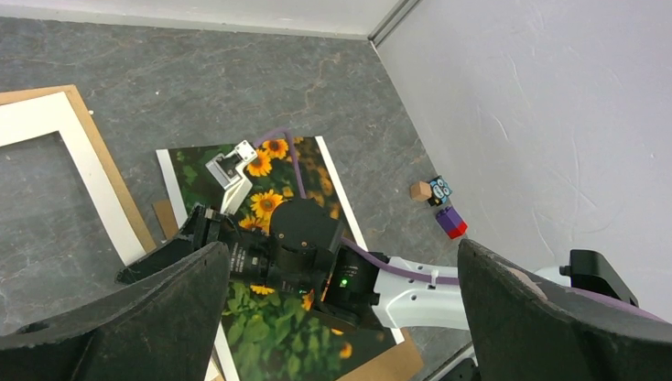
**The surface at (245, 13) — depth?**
75 cm

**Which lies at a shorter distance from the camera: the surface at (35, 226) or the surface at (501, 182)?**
the surface at (35, 226)

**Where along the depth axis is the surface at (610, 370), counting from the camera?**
6 cm

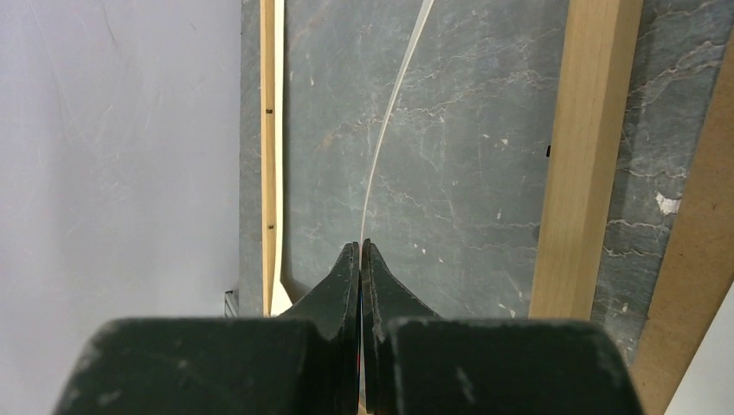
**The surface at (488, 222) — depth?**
17 cm

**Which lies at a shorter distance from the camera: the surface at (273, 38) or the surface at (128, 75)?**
the surface at (273, 38)

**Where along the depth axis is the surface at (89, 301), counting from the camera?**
56 cm

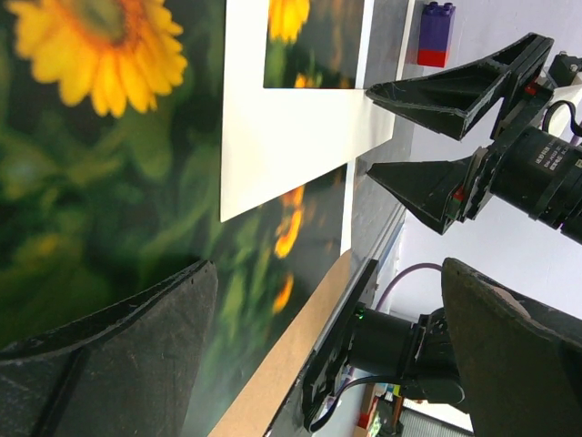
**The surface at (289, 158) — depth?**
20 cm

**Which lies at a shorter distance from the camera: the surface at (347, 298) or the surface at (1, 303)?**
the surface at (1, 303)

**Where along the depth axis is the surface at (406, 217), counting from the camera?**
67 cm

